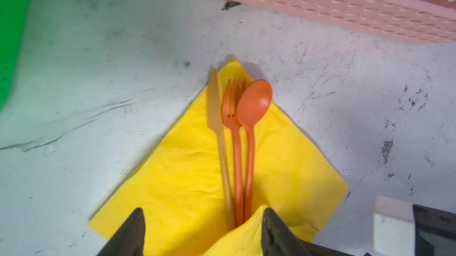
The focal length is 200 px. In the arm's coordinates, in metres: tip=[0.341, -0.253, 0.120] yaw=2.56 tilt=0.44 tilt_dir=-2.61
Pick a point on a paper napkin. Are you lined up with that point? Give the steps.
Paper napkin: at (187, 177)
Where the gripper would land: (182, 156)
Error right in the image: about 0.006 m
Error up in the image: about -0.021 m
Image right, in the arm's axes = (cos(yaw), sin(yaw)) = (cos(2.56), sin(2.56)) = (-0.836, 0.549)
Image up, in the arm's axes = (-sin(yaw), cos(yaw)) = (-0.549, -0.836)
Move = error right * image right + error up * image up = 0.006 * (-0.836, 0.549) + (-0.021) * (-0.549, -0.836) = (0.007, 0.021) m
Goal = tip + move = (0.341, -0.253) + (0.007, 0.021) = (0.348, -0.232) m
Length of the move = sqrt(0.007^2 + 0.021^2) = 0.022 m
Lined up (within 0.02 m)? 0.022 >= 0.02, so no
